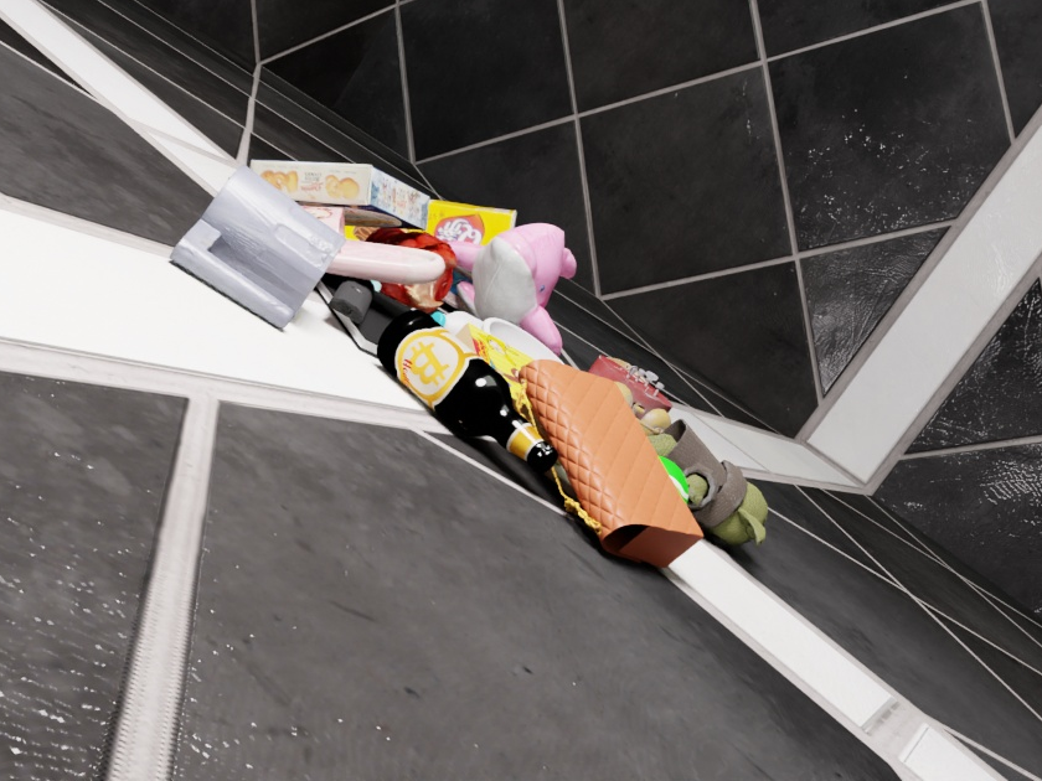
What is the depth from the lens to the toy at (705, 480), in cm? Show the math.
Edges: (678, 419), (750, 542)
Actual size across the line of sight ~ 14.6 cm
Apparent size = sqrt((750 - 678)**2 + (542 - 419)**2) = 143 px
Focal length ~ 1140 px
Distance = focal length * actual size / apparent size = 1140 * 14.6 / 143 = 116.4 cm
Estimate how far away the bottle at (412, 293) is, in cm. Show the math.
Edges: (368, 242), (445, 242)
Actual size across the line of sight ~ 8.7 cm
Apparent size = 445 - 368 = 77 px
Distance = focal length * actual size / apparent size = 1140 * 8.7 / 77 = 128.8 cm
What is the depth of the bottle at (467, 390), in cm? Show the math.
Edges: (391, 322), (548, 469)
Actual size across the line of sight ~ 17.7 cm
Apparent size = sqrt((548 - 391)**2 + (469 - 322)**2) = 215 px
Distance = focal length * actual size / apparent size = 1140 * 17.7 / 215 = 93.9 cm
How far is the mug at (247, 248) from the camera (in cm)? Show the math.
Edges: (204, 211), (314, 287)
Actual size across the line of sight ~ 10.8 cm
Apparent size = sqrt((314 - 204)**2 + (287 - 211)**2) = 134 px
Distance = focal length * actual size / apparent size = 1140 * 10.8 / 134 = 91.9 cm
